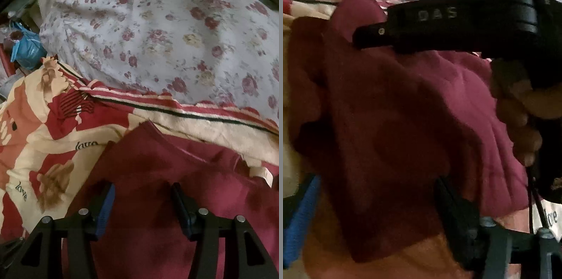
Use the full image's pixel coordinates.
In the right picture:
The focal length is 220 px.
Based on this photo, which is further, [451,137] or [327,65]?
[451,137]

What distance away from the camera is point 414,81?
0.17 m

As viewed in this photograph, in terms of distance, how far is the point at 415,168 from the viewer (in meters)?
0.15

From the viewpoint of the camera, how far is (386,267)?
125 mm

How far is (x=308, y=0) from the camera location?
0.22 m

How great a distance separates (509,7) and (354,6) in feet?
0.49

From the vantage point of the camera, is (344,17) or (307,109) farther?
(344,17)

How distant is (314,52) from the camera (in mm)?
146

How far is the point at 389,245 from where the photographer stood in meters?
0.12

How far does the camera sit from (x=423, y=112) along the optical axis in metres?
0.17

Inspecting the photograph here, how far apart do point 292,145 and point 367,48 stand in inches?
3.78

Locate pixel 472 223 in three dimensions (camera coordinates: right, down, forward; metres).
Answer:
(0.022, 0.034, 0.083)

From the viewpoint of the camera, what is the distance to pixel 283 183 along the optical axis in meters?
0.11

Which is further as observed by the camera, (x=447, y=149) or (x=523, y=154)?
(x=447, y=149)

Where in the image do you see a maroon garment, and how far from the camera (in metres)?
(395, 115), 0.156 metres

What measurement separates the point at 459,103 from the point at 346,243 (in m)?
0.16

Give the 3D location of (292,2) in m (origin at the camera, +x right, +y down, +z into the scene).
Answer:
(-0.161, -0.182, 0.205)

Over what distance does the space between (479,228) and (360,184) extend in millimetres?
74
